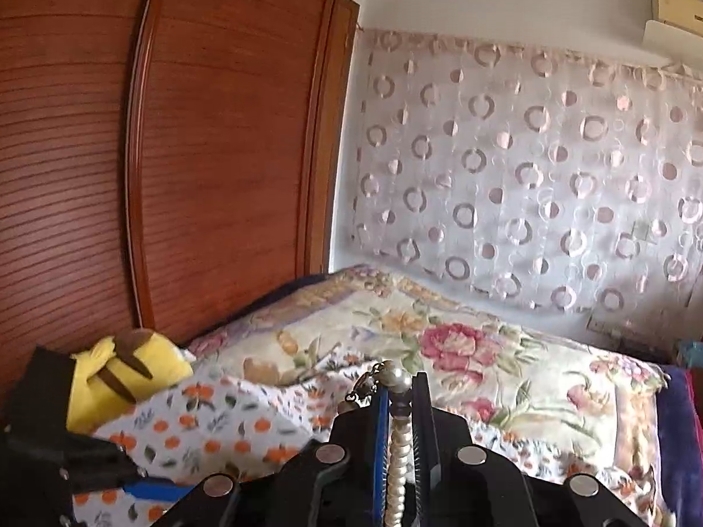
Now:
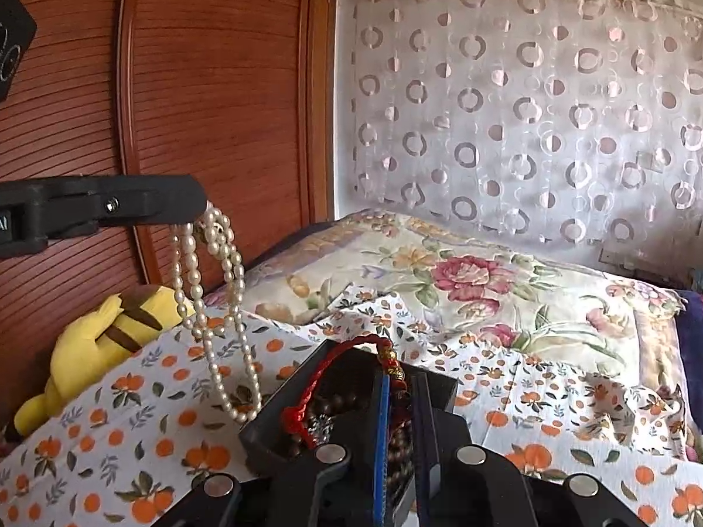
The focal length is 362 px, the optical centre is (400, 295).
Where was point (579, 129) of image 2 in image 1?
[578, 198]
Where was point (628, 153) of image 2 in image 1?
[625, 223]
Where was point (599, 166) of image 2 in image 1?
[595, 235]
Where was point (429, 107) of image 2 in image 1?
[433, 164]
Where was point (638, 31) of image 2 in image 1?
[646, 100]
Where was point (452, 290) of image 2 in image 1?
[438, 358]
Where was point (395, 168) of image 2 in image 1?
[393, 221]
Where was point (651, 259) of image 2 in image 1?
[639, 329]
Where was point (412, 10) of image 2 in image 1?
[426, 63]
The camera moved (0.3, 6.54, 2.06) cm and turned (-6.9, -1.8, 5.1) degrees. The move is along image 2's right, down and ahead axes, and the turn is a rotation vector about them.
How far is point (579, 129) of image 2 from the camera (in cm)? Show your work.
Same point in image 1: (578, 198)
Lens distortion: too large to triangulate
Estimated depth: about 159.7 cm
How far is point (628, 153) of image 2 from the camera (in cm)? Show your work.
Same point in image 1: (625, 223)
Lens distortion: too large to triangulate
Estimated depth: about 152.1 cm
